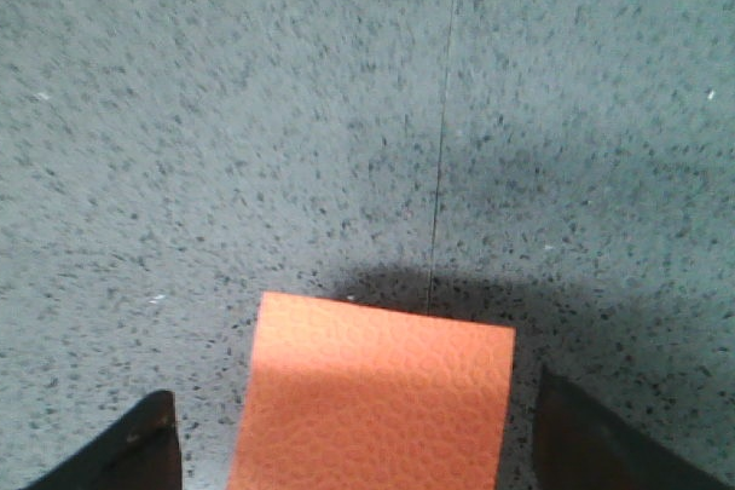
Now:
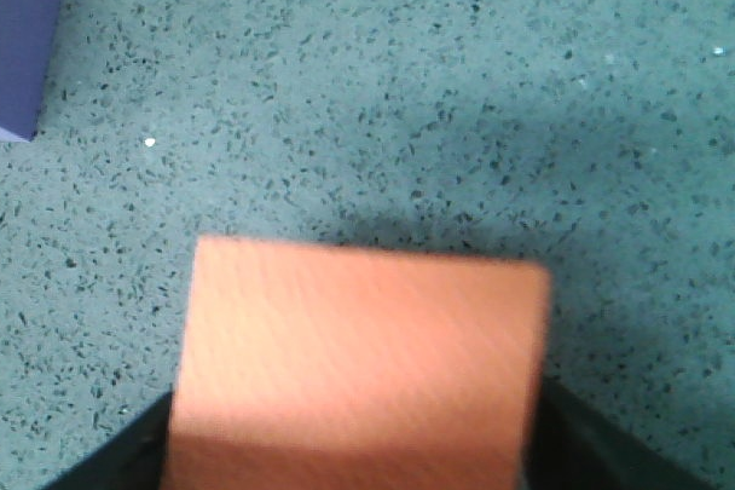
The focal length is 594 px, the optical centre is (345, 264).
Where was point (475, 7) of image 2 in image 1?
out of view
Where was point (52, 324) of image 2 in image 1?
out of view
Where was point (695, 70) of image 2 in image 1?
[14, 113]
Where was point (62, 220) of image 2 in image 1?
out of view
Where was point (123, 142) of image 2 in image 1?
out of view
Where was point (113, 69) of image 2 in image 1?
out of view
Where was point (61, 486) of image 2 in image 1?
on the gripper
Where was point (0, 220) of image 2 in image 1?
out of view
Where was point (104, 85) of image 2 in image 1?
out of view
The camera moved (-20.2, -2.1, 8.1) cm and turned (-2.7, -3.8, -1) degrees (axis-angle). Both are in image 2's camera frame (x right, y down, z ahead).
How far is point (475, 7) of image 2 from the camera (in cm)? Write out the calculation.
Match in image 1: out of view, so can't triangulate
Depth ≈ 16.8 cm
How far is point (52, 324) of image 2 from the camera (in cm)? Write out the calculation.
Match in image 1: out of view, so can't triangulate
Depth ≈ 17.3 cm
